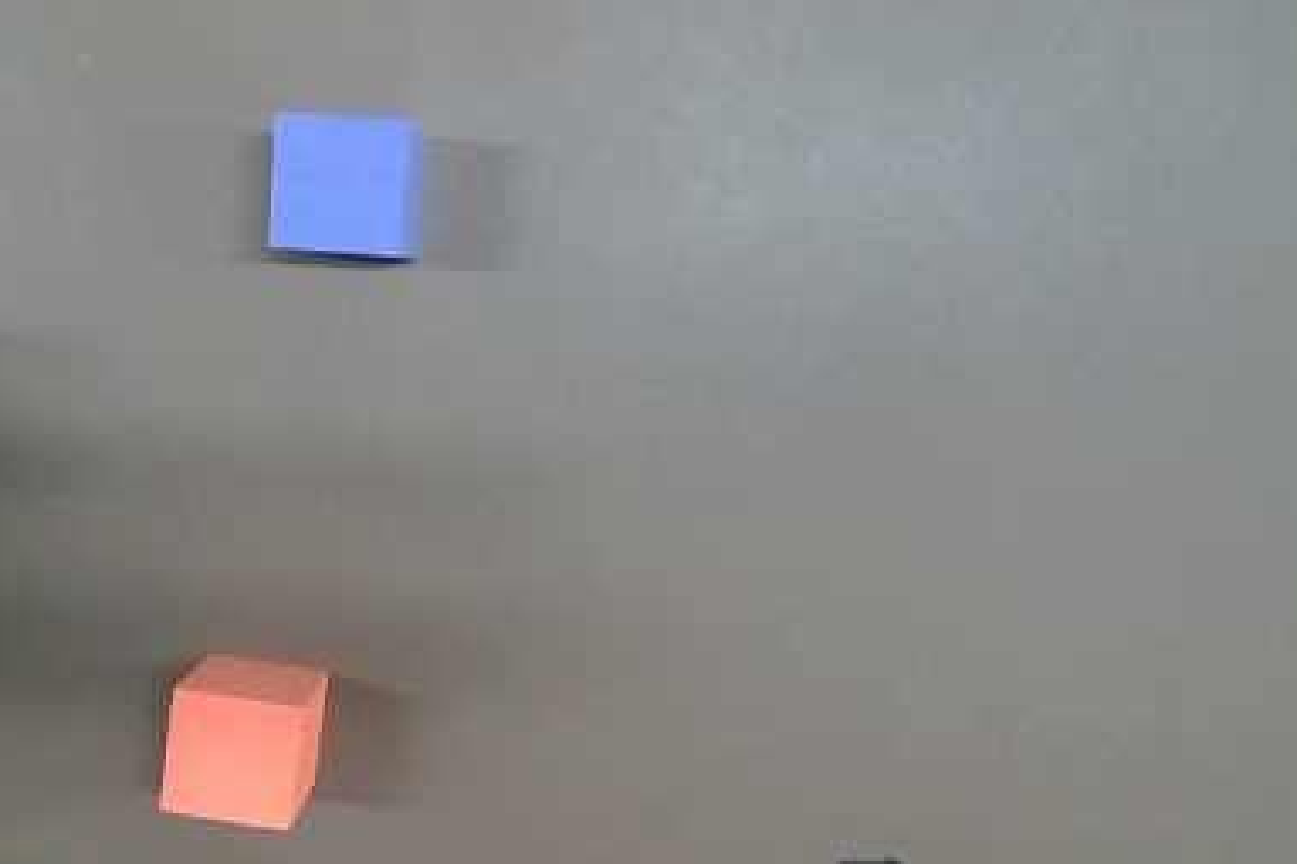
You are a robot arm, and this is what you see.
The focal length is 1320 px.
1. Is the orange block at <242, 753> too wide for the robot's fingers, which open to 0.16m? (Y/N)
N
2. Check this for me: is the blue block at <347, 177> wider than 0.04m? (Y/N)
Y
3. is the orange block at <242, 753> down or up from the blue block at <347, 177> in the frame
Down
